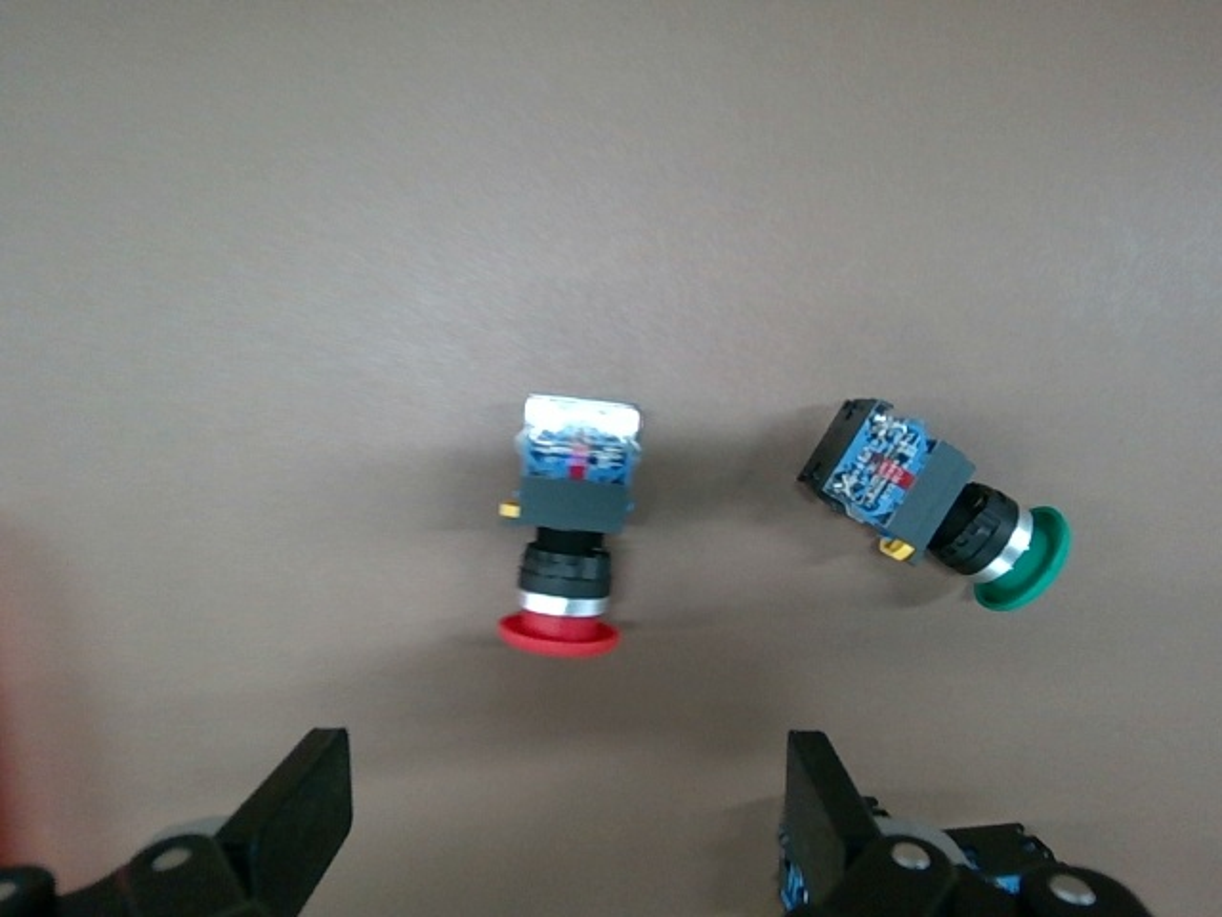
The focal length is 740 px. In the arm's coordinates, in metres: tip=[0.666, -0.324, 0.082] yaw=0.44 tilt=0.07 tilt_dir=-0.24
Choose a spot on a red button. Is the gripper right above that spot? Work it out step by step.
Red button: at (568, 526)
Where the gripper would land: (572, 648)
Error right in the picture ≈ 0.000 m
Error up in the picture ≈ 0.038 m
Picture right, in the arm's axes = (cos(yaw), sin(yaw)) = (cos(0.44), sin(0.44)) = (0.905, 0.426)
Picture up, in the arm's axes = (-sin(yaw), cos(yaw)) = (-0.426, 0.905)
Move = error right × picture right + error up × picture up = 0.000 × (0.905, 0.426) + 0.038 × (-0.426, 0.905) = (-0.016, 0.034) m
Goal = tip + move = (0.666, -0.324) + (-0.016, 0.034) = (0.650, -0.290) m
Length of the move = √((-0.016)² + 0.034²) = 0.038 m
Lined up (within 0.02 m)? 0.038 ≥ 0.02, so no
